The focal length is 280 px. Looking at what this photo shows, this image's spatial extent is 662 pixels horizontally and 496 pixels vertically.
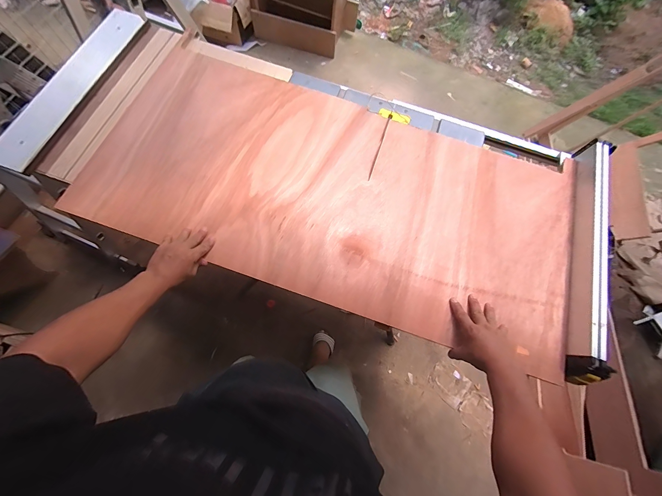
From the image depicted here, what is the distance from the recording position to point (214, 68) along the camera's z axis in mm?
827

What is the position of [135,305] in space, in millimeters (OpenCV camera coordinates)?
(-338, 100, 485)

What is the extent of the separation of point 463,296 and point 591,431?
4.434ft

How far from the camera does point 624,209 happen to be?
55.19 inches

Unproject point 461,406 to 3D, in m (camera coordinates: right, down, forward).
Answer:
(0.641, 0.775, 1.373)

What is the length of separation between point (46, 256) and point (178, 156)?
4.764 feet

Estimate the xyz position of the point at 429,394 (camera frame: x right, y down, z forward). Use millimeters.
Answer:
(485, 722, 1380)

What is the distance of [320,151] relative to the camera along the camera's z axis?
759mm

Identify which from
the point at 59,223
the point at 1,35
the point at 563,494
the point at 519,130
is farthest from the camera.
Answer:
the point at 519,130

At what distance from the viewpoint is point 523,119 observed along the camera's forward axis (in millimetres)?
2031

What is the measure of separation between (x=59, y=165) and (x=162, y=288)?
20.09 inches

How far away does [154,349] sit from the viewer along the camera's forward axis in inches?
51.91

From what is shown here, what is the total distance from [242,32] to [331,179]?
2.019 metres

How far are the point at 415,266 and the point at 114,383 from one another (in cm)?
138.8

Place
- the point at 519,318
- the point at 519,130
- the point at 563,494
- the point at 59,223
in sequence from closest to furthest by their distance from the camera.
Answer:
the point at 563,494
the point at 519,318
the point at 59,223
the point at 519,130

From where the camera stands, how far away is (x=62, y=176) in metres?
0.727

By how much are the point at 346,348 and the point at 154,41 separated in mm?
1442

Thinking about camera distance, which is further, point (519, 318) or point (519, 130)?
point (519, 130)

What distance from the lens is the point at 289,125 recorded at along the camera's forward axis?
2.563ft

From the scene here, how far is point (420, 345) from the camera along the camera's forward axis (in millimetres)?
1495

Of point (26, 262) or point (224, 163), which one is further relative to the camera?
point (26, 262)

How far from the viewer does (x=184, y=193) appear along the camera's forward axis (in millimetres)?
700

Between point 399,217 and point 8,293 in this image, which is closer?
point 399,217
